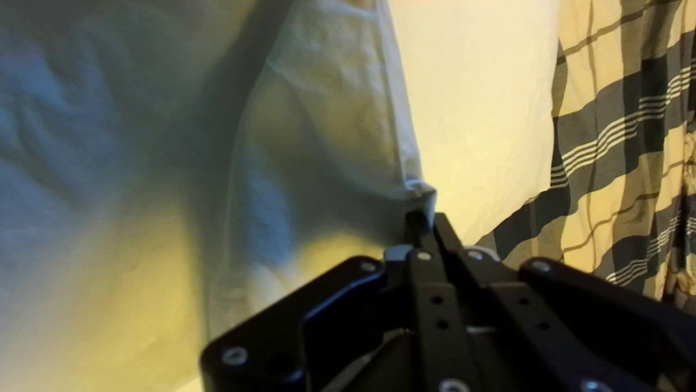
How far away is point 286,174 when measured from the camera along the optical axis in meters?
0.167

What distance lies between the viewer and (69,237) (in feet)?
0.513

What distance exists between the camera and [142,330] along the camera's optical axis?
0.181 meters

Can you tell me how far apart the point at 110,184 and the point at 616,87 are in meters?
0.657

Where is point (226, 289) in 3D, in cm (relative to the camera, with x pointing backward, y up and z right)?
(-18.6, -4.3, -5.8)

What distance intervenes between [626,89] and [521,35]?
42.2 cm

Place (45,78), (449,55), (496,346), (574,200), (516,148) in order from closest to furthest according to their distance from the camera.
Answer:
(496,346) < (45,78) < (449,55) < (516,148) < (574,200)

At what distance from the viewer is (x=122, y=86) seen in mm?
151

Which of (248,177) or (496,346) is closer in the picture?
(496,346)

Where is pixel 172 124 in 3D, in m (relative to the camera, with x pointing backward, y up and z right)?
(-0.164, 0.030, -0.073)

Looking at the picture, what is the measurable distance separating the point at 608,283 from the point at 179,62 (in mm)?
166

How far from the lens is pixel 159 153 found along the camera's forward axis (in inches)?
6.48

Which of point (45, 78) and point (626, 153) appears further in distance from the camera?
point (626, 153)

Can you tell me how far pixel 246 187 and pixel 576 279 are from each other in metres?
0.126

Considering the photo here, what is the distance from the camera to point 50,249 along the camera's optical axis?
15.4 cm

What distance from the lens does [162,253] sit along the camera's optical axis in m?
0.177

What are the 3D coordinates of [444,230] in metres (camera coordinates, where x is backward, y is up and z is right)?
(-0.149, -0.012, 0.035)

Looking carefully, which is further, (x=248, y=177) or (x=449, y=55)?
(x=449, y=55)

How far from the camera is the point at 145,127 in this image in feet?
0.523

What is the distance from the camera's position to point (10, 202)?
144mm

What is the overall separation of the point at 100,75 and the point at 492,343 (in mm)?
157

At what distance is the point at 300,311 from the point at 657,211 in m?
0.881

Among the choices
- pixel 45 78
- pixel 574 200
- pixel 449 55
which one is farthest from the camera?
pixel 574 200
